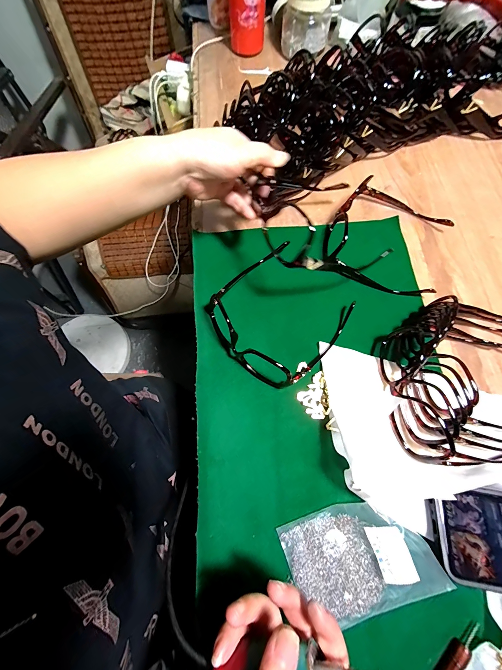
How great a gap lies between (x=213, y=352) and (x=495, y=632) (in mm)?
364

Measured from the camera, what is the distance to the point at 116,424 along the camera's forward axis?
0.288 meters

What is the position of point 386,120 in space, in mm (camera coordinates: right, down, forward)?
(209, -331, 399)

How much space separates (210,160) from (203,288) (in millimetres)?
143

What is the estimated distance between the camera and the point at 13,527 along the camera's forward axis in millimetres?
147

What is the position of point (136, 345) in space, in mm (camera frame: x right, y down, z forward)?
(-490, 43, 1103)

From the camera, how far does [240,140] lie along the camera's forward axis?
0.248 metres

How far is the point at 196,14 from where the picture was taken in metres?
0.559

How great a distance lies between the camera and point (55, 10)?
29.36 inches

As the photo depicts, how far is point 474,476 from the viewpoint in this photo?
0.250 meters

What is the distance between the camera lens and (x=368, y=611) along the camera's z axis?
0.238 m

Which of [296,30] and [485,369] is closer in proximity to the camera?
[485,369]

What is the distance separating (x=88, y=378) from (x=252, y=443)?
0.186 meters

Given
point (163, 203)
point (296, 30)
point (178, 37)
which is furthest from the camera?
point (178, 37)

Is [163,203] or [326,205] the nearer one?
[163,203]

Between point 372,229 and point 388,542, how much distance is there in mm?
377

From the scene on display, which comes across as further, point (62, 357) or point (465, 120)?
point (465, 120)

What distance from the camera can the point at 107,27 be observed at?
78.2 centimetres

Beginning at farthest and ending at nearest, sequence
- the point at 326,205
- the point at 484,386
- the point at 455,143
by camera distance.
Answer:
the point at 455,143 > the point at 326,205 > the point at 484,386

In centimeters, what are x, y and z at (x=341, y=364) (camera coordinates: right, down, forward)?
(10.7, 3.4, 30.5)

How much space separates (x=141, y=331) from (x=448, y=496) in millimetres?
1113

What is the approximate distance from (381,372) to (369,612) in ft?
0.733

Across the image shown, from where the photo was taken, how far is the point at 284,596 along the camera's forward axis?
179mm
